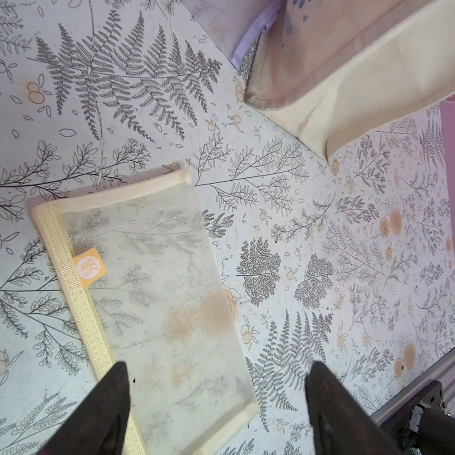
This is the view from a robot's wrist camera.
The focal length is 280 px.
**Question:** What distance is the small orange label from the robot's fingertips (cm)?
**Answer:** Approx. 13.8 cm.

